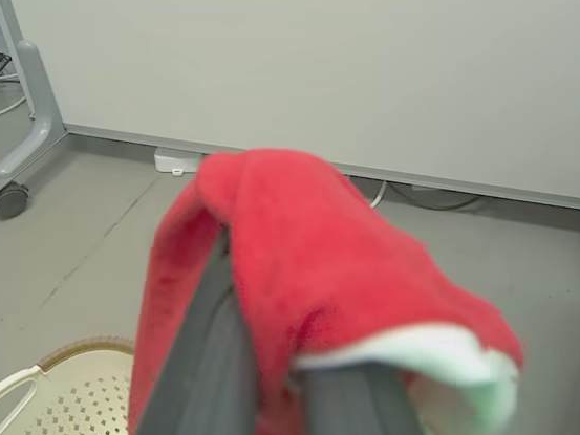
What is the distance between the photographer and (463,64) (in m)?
0.65

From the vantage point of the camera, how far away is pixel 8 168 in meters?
0.86

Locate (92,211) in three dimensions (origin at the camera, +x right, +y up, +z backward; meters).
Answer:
(-0.339, 0.011, -0.879)

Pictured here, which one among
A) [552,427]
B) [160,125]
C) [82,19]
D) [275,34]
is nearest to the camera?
[552,427]

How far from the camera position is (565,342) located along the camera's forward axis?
0.67 metres

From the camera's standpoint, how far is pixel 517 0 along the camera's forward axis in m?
0.58

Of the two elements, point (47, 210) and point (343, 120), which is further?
point (47, 210)

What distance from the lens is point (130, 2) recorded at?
733mm

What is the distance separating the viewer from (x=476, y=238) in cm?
80.3

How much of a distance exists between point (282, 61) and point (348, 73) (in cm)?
9.9

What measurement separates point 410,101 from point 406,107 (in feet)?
0.04

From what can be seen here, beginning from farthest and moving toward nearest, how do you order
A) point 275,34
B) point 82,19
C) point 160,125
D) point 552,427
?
point 160,125
point 82,19
point 275,34
point 552,427

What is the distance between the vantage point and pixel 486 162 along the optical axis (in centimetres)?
74.7

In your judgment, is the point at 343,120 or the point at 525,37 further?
the point at 343,120

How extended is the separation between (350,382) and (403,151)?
2.407 feet

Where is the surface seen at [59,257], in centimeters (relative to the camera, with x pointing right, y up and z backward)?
(-36.0, -6.1, -80.5)

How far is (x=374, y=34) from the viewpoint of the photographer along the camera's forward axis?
660 millimetres

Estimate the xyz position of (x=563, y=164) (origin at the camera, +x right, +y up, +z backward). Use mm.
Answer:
(382, 75, -711)

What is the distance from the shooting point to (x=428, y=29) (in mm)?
636

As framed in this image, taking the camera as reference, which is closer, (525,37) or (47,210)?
(525,37)

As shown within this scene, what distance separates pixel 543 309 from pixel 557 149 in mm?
218

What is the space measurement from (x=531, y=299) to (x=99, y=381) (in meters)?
0.56

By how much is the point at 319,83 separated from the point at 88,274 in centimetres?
44.6
